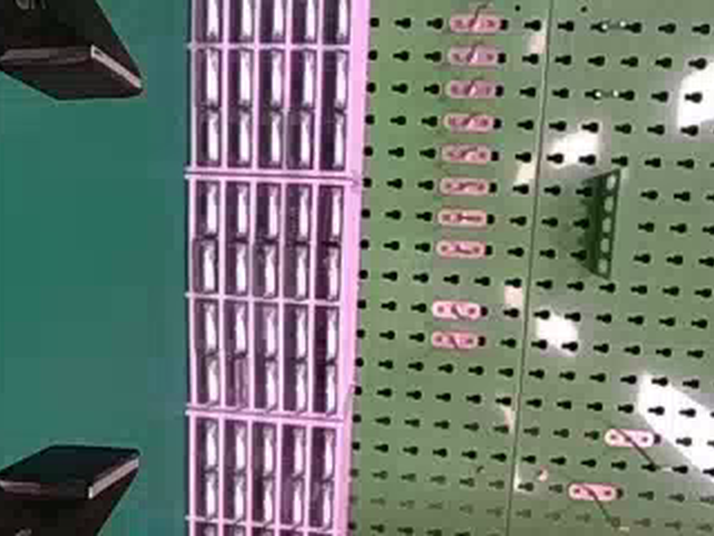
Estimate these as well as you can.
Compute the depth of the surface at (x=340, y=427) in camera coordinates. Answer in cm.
67.5 centimetres
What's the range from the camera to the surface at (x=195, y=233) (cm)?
66.4 centimetres
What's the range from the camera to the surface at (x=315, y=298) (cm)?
65.3 centimetres
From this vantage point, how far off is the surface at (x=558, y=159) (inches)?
29.8 inches
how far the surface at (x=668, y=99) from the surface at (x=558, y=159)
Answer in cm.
18.2 centimetres
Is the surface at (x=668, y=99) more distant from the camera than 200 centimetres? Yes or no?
No
